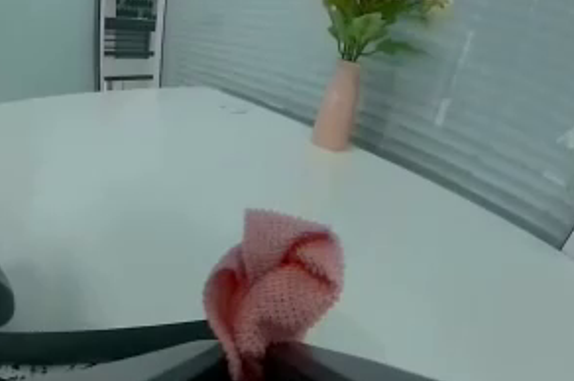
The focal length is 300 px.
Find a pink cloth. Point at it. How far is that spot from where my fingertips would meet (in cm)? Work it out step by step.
Where the fingertips would meet: at (234, 332), depth ≈ 10.7 cm
Pink cloth: at (274, 285), depth ≈ 10.2 cm
Forward = object depth - fingertip depth = 10.2 - 10.7 = -0.5 cm
Right of the fingertips ≈ 1.5 cm
Down from the fingertips ≈ -2.1 cm
Straight-line distance = sqrt(forward^2 + right^2 + down^2) = sqrt((-0.5)^2 + 1.5^2 + (-2.1)^2) = 2.6 cm
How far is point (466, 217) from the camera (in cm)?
30.5
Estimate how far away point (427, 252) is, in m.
0.24
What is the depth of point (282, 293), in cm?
10.0
